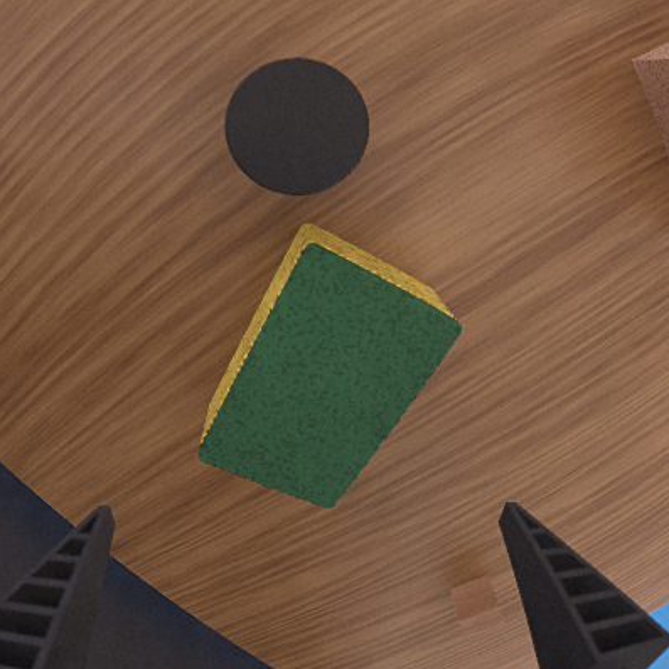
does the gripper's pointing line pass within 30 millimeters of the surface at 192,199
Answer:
No
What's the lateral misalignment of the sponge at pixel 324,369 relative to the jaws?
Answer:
8 millimeters right
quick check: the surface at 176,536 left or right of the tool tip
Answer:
Left
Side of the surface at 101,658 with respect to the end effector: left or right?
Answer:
Left
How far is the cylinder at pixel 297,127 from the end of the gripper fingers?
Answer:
103 millimeters
